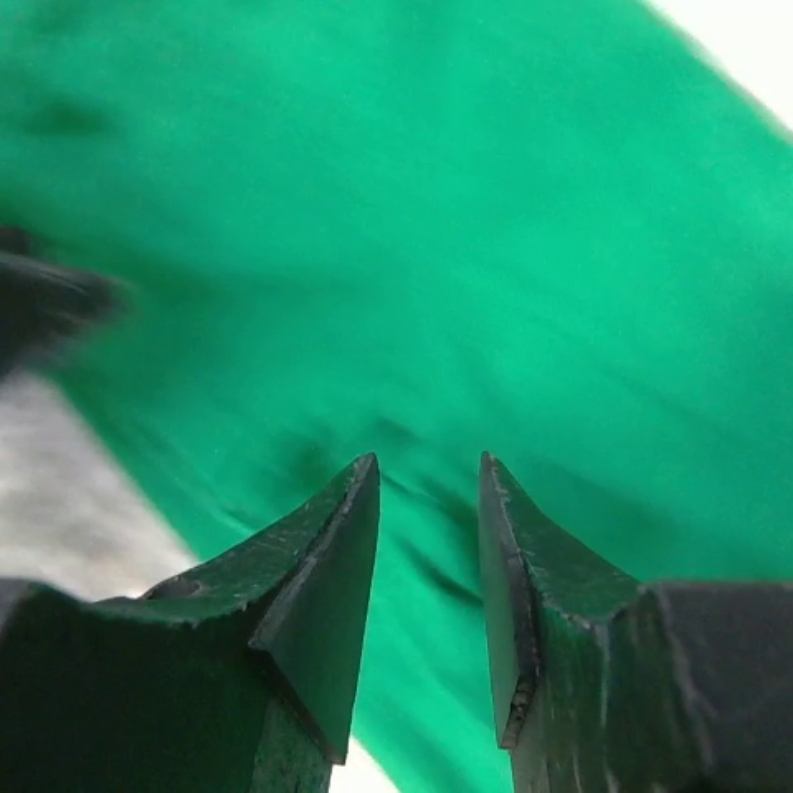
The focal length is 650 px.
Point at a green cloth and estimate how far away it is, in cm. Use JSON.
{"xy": [423, 232], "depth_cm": 18.0}
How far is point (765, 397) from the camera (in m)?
0.155
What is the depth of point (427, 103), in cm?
17.2
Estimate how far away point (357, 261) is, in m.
0.190
